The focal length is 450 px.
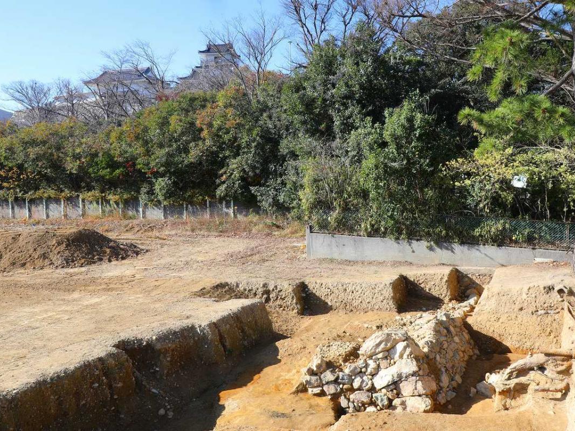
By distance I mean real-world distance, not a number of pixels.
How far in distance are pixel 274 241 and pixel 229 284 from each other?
5.74m

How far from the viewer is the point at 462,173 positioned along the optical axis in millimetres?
11956

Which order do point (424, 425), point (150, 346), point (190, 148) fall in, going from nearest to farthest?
point (424, 425) < point (150, 346) < point (190, 148)

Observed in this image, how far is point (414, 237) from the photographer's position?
40.0 feet

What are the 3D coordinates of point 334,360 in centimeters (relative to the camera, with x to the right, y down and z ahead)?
(70, 213, 666)

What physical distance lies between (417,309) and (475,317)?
4.71 feet

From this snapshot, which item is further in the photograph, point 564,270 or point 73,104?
point 73,104

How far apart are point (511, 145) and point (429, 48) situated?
5770 millimetres

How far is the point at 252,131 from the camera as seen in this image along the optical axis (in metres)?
18.4

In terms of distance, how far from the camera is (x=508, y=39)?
658cm

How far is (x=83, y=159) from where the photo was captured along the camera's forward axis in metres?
22.4

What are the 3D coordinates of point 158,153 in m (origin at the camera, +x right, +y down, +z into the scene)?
(-5.73, -2.74, 20.31)

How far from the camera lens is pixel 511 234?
11168mm

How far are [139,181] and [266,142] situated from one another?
7037 millimetres

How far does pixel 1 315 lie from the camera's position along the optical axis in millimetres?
8116

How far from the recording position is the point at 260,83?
23.6 m

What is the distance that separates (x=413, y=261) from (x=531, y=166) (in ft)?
12.3

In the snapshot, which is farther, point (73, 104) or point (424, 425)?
point (73, 104)

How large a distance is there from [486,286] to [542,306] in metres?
1.32

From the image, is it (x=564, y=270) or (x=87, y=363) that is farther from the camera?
(x=564, y=270)

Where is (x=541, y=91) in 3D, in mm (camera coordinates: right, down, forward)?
(8156, -3991, 14306)

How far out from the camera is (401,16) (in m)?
13.7

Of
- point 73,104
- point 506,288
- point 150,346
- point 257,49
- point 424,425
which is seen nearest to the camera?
point 424,425
